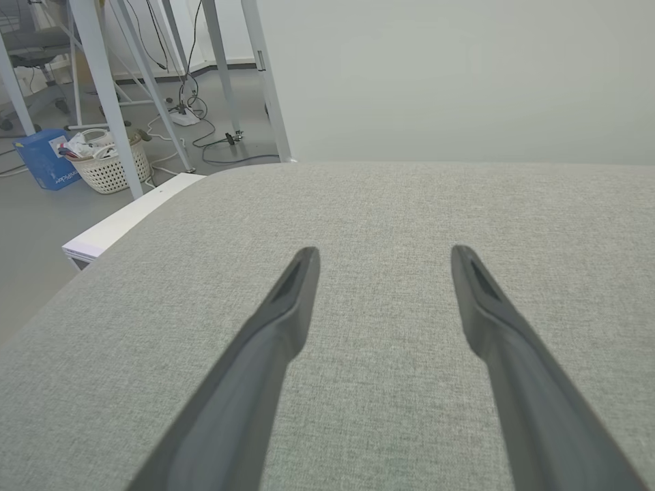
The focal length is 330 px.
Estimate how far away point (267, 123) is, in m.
1.689
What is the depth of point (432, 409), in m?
0.168
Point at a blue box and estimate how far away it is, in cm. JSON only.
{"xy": [52, 169], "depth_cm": 118.1}
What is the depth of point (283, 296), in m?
0.084
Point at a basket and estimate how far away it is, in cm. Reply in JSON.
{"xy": [100, 169], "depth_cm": 110.6}
